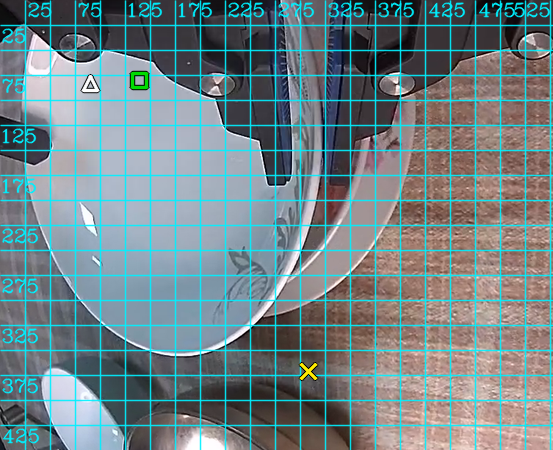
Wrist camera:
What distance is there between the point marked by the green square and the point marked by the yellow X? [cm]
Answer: about 17.5cm
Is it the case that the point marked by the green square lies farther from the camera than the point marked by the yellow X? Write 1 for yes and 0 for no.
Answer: 0
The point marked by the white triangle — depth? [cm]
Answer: about 20.5cm
